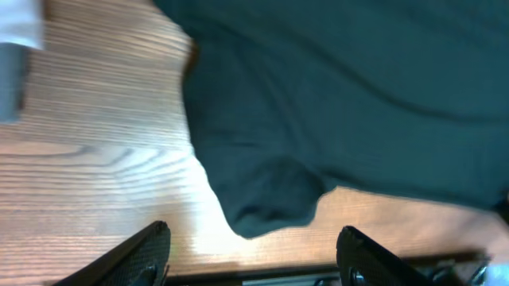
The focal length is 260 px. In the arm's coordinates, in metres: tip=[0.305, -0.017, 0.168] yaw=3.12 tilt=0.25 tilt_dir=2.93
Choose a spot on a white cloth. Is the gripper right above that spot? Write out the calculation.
White cloth: at (21, 21)
Going straight down, the gripper lands at: (210, 90)
Error right in the picture ≈ -0.116 m
Error up in the picture ≈ 0.065 m
Picture right, in the arm's axes = (cos(yaw), sin(yaw)) = (cos(3.12), sin(3.12)) = (-1.000, 0.022)
Picture up, in the arm's axes = (-sin(yaw), cos(yaw)) = (-0.022, -1.000)
Move = error right × picture right + error up × picture up = -0.116 × (-1.000, 0.022) + 0.065 × (-0.022, -1.000) = (0.115, -0.068) m
Goal = tip + move = (0.305, -0.017) + (0.115, -0.068) = (0.420, -0.085) m
Distance to move = √(0.115² + (-0.068)²) = 0.134 m
Lined up (within 0.02 m)? 0.134 ≥ 0.02, so no
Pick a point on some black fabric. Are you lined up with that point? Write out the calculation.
Black fabric: at (347, 91)
Going straight down, the gripper lands at: (210, 90)
Error right in the picture ≈ 0.148 m
Error up in the picture ≈ -0.010 m
Picture right, in the arm's axes = (cos(yaw), sin(yaw)) = (cos(3.12), sin(3.12)) = (-1.000, 0.022)
Picture up, in the arm's axes = (-sin(yaw), cos(yaw)) = (-0.022, -1.000)
Move = error right × picture right + error up × picture up = 0.148 × (-1.000, 0.022) + (-0.010) × (-0.022, -1.000) = (-0.148, 0.013) m
Goal = tip + move = (0.305, -0.017) + (-0.148, 0.013) = (0.157, -0.004) m
Distance to move = √((-0.148)² + 0.013²) = 0.149 m
Lined up (within 0.02 m)? 0.149 ≥ 0.02, so no
